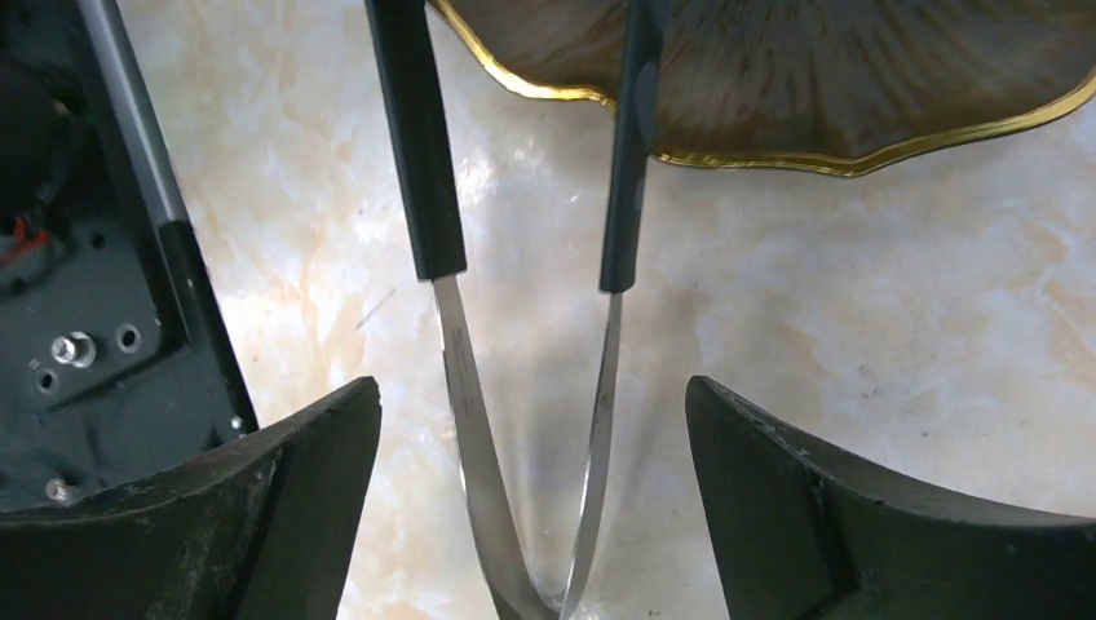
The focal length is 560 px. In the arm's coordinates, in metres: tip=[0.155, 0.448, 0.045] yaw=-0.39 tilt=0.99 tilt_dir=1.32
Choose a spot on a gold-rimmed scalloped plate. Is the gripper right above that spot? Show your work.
Gold-rimmed scalloped plate: pixel (835, 87)
Where the gripper would land: (554, 388)
Offset right in the picture: about 0.078 m
Offset up in the picture: about 0.076 m
Picture right, in the arm's axes = (cos(yaw), sin(yaw)) = (cos(-0.39), sin(-0.39)) = (0.925, -0.380)
Picture up, in the arm's axes = (-sin(yaw), cos(yaw)) = (0.380, 0.925)
Move = offset right * picture right + offset up * picture up = 0.078 * (0.925, -0.380) + 0.076 * (0.380, 0.925) = (0.101, 0.041) m
Goal = tip + move = (0.155, 0.448) + (0.101, 0.041) = (0.256, 0.489) m
Length of the move = sqrt(0.101^2 + 0.041^2) = 0.109 m
Lined up (within 0.02 m)? 0.109 >= 0.02, so no
